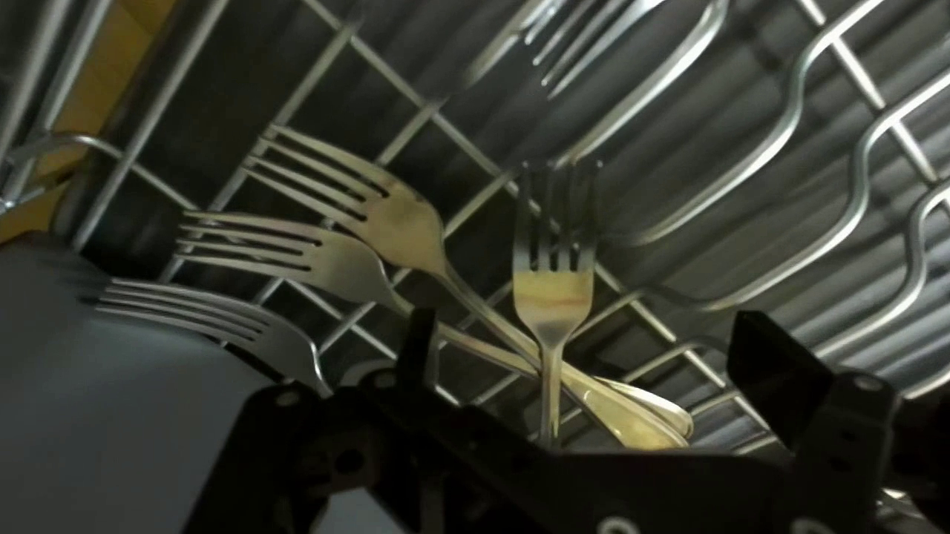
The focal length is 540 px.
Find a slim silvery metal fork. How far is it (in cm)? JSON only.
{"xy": [552, 268], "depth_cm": 17.7}
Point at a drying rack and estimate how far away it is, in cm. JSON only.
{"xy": [44, 142], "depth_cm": 17.1}
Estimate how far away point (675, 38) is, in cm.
15.6
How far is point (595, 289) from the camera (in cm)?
20.2
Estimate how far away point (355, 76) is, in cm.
16.8
